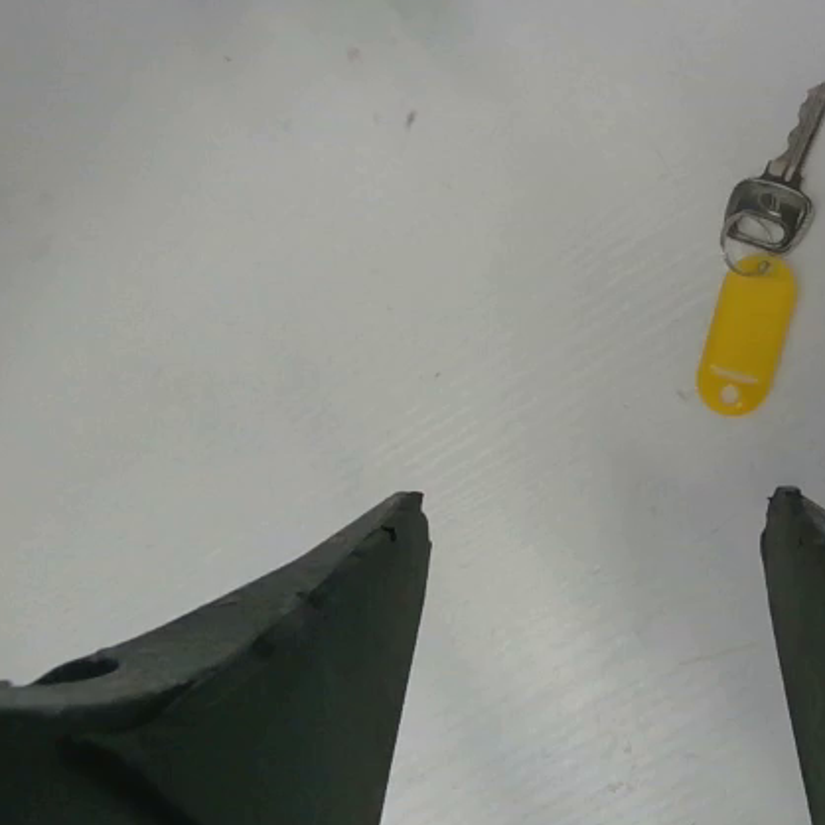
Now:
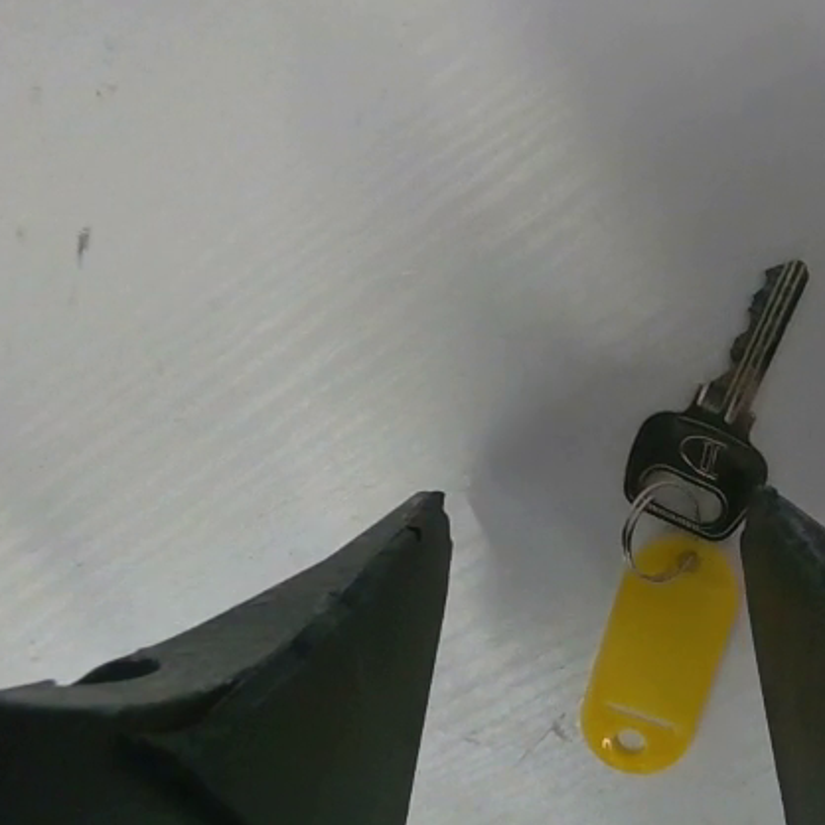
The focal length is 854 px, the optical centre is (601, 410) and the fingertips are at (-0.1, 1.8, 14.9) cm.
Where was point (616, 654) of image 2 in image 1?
[720, 333]
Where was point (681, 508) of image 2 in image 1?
[759, 235]
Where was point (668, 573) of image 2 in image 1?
[752, 272]
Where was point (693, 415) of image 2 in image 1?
[766, 178]
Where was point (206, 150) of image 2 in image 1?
[484, 60]
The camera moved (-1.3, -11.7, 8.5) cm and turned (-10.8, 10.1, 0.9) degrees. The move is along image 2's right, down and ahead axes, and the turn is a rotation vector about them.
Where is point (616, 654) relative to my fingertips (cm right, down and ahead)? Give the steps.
In image 1: (720, 333)
Lens distortion: small
Corrected for the turn = (720, 333) rotated by (10.8, -10.1, -0.9) degrees = (567, 166)
Disparity in y = 166 − 654 = -488 px
Pixels from centre = 166 − 410 = -244 px
Depth = (focal length × move down − pixels from centre × move ahead) ÷ disparity = (854 × (-11.7) − (-244) × 8.5) ÷ (-488) = (-9991.8 − (-2074)) ÷ (-488) = -7917.8 ÷ (-488) = 16.2 cm
Right of the camera = (x − centre x) × depth ÷ focal length = (616 − 601) × 16.2 ÷ 854 = 0.3 cm
Down from the camera = (y − centre y) × depth ÷ focal length = (654 − 410) × 16.2 ÷ 854 = 4.6 cm
Offset = (right, down, depth) − fingertips = (0.3, 4.6, 16.2) − (-0.1, 1.8, 14.9) = (0.4, 2.8, 1.3) cm
Is that point where the fingertips would close? no
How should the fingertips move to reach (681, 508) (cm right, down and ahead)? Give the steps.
In image 1: (759, 235)
Lens distortion: small
Corrected for the turn = (759, 235) rotated by (10.8, -10.1, -0.9) degrees = (607, 61)
Disparity in y = 61 − 508 = -447 px
Pixels from centre = 61 − 410 = -349 px
Depth = (focal length × move down − pixels from centre × move ahead) ÷ disparity = (854 × (-11.7) − (-349) × 8.5) ÷ (-447) = (-9991.8 − (-2966.5)) ÷ (-447) = -7025.3 ÷ (-447) = 15.7 cm
Right of the camera = (x − centre x) × depth ÷ focal length = (681 − 601) × 15.7 ÷ 854 = 1.5 cm
Down from the camera = (y − centre y) × depth ÷ focal length = (508 − 410) × 15.7 ÷ 854 = 1.8 cm
Offset = (right, down, depth) − fingertips = (1.5, 1.8, 15.7) − (-0.1, 1.8, 14.9) = (1.6, 0.0, 0.8) cm
Is that point where the fingertips would close? yes
